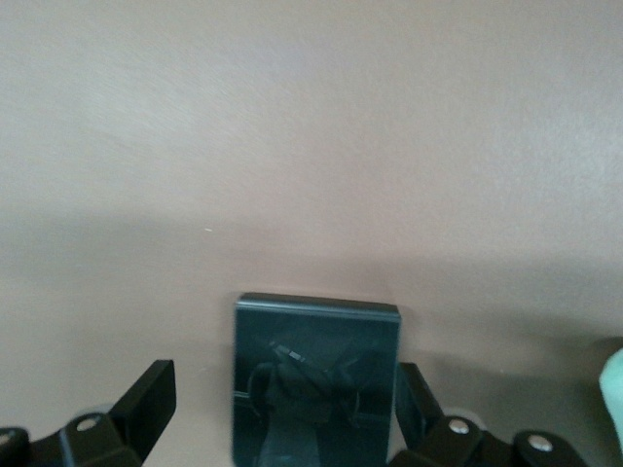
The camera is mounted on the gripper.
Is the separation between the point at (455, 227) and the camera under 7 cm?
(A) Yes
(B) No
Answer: (B) No
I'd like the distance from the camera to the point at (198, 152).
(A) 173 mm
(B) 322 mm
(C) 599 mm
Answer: (A) 173 mm
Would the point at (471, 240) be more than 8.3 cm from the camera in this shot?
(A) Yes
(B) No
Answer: (A) Yes
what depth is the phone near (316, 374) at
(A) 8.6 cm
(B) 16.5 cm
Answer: (B) 16.5 cm
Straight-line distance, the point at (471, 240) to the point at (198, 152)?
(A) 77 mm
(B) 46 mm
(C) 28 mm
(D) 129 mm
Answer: (D) 129 mm
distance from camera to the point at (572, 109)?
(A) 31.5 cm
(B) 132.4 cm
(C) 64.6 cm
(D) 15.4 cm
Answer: (D) 15.4 cm
